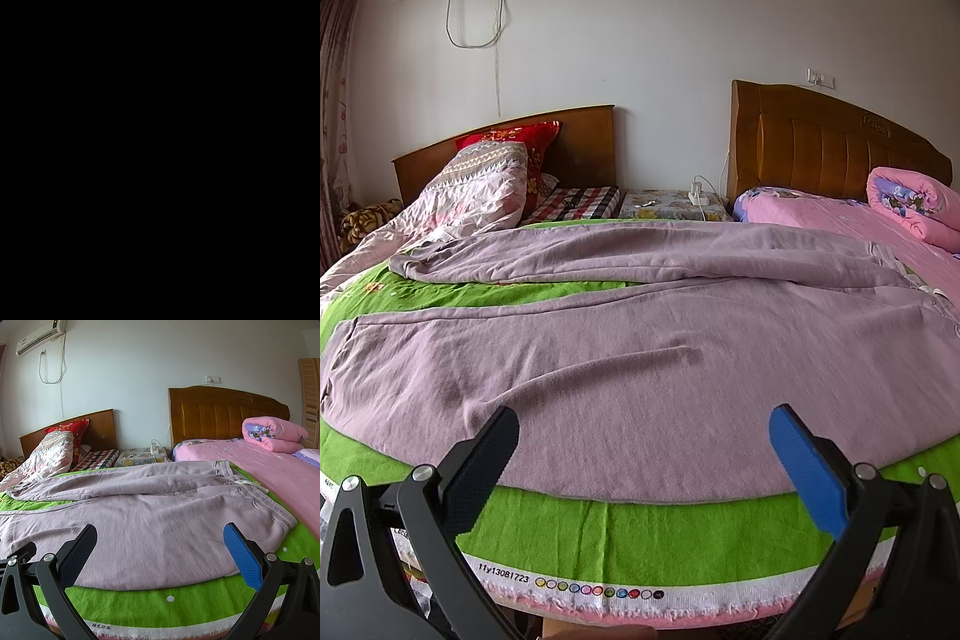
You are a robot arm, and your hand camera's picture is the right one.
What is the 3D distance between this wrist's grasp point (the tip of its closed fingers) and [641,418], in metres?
0.093

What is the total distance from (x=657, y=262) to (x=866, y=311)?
0.276 metres

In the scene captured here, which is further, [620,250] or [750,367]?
[620,250]

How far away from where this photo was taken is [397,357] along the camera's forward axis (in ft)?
0.862

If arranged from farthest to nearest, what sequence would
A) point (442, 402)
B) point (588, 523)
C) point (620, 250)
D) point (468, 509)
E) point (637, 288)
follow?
point (620, 250), point (637, 288), point (442, 402), point (588, 523), point (468, 509)

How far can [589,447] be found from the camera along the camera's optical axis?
195 millimetres

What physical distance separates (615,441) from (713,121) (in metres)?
1.673

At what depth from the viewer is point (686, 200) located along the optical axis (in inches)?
55.84

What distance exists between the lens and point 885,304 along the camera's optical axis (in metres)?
0.322

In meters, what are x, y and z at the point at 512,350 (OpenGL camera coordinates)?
(-0.122, -0.030, -0.274)

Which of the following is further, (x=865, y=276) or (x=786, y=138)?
(x=786, y=138)

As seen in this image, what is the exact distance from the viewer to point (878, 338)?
269mm

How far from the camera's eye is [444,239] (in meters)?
0.856

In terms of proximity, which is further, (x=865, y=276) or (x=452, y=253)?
(x=452, y=253)

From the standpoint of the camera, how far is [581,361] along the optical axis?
0.873 ft

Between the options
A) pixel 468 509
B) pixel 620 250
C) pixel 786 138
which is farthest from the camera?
pixel 786 138

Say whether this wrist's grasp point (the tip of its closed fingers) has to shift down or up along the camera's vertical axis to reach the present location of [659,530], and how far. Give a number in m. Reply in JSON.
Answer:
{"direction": "down", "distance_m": 0.082}

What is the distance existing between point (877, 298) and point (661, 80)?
151.8 centimetres

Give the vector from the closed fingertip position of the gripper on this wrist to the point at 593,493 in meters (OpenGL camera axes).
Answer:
(-0.031, -0.068, -0.034)

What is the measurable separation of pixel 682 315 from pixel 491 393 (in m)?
0.202

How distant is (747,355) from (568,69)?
1708 mm

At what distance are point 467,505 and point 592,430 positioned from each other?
5.74 inches

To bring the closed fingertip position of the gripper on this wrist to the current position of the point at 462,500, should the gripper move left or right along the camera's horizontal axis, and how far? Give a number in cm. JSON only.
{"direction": "left", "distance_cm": 5.2}

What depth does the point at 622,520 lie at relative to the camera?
14.8cm

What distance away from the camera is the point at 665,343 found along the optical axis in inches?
11.11

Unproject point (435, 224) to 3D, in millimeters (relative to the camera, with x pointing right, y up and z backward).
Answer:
(-902, 425, -1078)

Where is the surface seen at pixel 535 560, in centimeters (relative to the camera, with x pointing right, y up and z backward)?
(-5.9, -13.3, -12.4)
